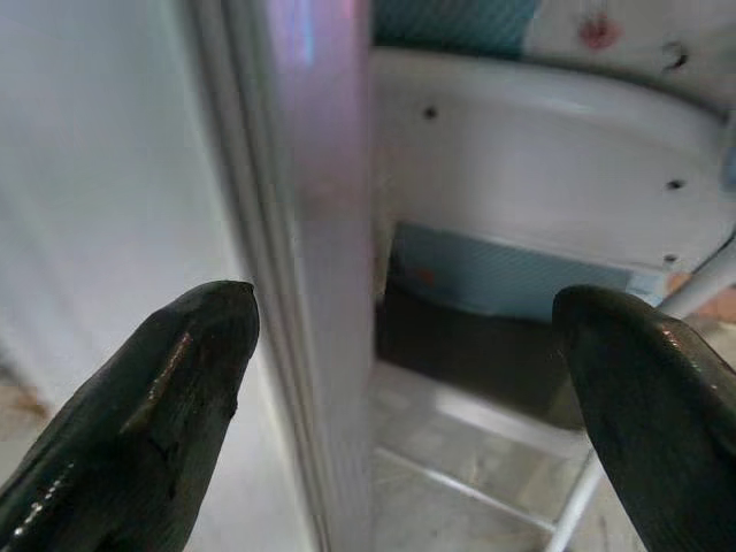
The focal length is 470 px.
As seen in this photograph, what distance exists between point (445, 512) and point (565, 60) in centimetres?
75.5

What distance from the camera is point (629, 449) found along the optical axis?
7.3cm

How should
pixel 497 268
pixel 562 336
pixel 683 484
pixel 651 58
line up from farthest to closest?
pixel 497 268, pixel 651 58, pixel 562 336, pixel 683 484

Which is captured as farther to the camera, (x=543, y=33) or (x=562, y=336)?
(x=543, y=33)

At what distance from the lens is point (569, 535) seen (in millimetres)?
591

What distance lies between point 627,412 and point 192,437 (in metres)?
0.067

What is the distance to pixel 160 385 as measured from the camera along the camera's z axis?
0.203ft

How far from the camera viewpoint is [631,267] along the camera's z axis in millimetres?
339

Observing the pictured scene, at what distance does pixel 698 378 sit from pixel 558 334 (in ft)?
0.130

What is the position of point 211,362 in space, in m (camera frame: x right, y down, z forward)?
(-0.026, 0.015, 0.076)

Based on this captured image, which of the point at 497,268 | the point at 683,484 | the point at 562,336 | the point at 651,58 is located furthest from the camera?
the point at 497,268

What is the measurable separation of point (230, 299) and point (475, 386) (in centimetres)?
48.5

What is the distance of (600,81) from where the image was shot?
9.44 inches

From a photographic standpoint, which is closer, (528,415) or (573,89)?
(573,89)

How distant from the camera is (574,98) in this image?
23.9 centimetres

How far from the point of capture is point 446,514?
2.601 feet

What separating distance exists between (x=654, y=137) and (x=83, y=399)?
27.1 cm

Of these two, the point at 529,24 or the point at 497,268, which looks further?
the point at 497,268

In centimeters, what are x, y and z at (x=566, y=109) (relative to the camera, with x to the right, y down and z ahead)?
(10.4, -8.4, 24.3)

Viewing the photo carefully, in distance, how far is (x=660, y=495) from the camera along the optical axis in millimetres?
67

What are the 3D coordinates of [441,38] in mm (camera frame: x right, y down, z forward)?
(43, -137, 276)

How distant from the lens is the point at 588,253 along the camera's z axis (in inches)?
13.57

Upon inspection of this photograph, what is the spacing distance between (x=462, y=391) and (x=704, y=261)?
0.290 meters
